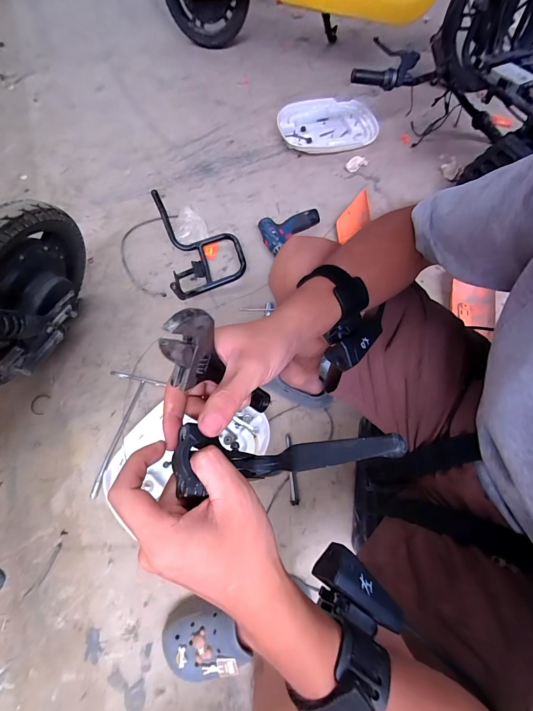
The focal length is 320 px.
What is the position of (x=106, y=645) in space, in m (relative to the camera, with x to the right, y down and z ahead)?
(-0.298, 0.540, 0.594)

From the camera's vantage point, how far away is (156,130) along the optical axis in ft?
3.910

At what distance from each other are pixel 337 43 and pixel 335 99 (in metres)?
0.667

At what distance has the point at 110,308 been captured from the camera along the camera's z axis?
87.8 cm

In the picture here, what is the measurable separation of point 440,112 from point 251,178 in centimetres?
82.5

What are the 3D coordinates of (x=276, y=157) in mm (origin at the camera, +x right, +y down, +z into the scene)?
(36, -732, 1182)

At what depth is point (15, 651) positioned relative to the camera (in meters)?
0.589

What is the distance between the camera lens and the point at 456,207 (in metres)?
0.296

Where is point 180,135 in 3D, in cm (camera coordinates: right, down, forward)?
(-32.0, -81.7, 118.6)

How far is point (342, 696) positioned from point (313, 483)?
550 mm

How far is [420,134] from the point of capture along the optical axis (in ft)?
4.065

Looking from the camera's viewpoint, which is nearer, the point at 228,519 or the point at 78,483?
the point at 228,519

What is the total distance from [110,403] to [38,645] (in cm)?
46.0

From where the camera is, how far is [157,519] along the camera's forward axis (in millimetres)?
185

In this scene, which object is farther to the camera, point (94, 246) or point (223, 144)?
point (223, 144)

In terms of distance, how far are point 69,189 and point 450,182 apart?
52.23 inches

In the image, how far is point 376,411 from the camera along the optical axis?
45.9cm

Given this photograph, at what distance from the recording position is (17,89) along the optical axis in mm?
1291

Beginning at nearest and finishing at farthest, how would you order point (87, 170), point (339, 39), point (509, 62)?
1. point (509, 62)
2. point (87, 170)
3. point (339, 39)

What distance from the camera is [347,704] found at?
182 mm

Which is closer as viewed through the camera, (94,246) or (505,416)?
(505,416)

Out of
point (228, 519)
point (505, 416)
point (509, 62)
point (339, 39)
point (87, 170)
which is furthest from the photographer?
point (339, 39)

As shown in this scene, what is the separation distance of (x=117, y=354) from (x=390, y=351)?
2.299 feet
